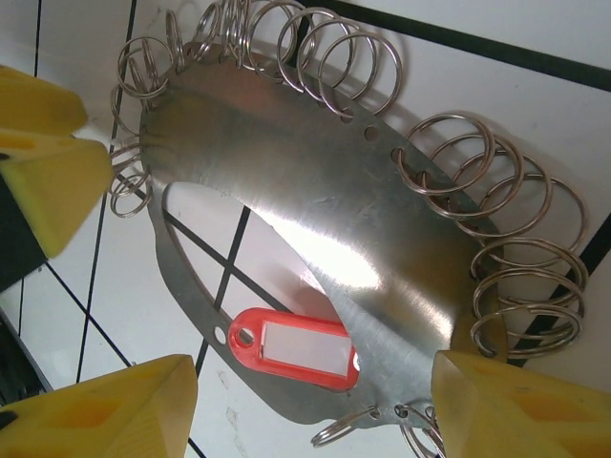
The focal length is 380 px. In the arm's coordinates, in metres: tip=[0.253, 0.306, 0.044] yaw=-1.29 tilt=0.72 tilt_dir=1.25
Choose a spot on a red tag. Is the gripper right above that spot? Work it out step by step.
Red tag: pixel (291, 347)
Where the gripper would land: (368, 336)
Offset right in the image ~ -0.027 m
Offset up in the image ~ -0.008 m
Image right, in the arm's axes = (cos(yaw), sin(yaw)) = (cos(-1.29), sin(-1.29)) = (0.277, -0.961)
Image up, in the arm's axes = (-sin(yaw), cos(yaw)) = (0.961, 0.277)
Move = offset right * image right + offset up * image up = -0.027 * (0.277, -0.961) + (-0.008) * (0.961, 0.277) = (-0.015, 0.024) m
New position = tip + move = (0.253, 0.306) + (-0.015, 0.024) = (0.238, 0.330) m
Length of the move = sqrt((-0.015)**2 + 0.024**2) = 0.028 m
Lined up (within 0.02 m)? 0.028 >= 0.02, so no
